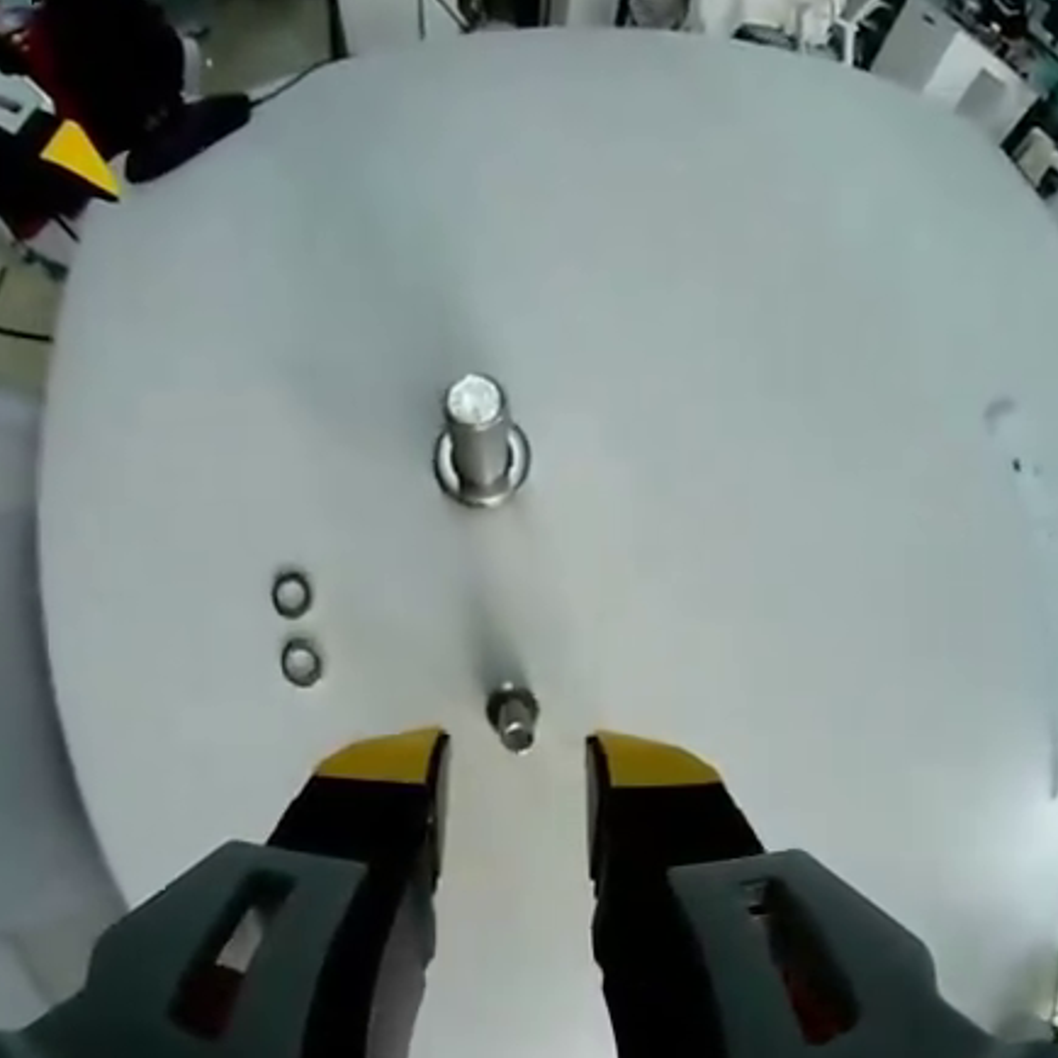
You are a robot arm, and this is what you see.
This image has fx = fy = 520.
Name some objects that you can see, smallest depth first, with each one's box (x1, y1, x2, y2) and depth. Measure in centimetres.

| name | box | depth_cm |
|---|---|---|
| large metal bolt | [435, 375, 530, 508] | 16.2 |
| large metal ring | [435, 426, 530, 508] | 19.0 |
| small metal bolt | [280, 637, 323, 688] | 19.1 |
| small metal nut | [272, 569, 314, 620] | 19.8 |

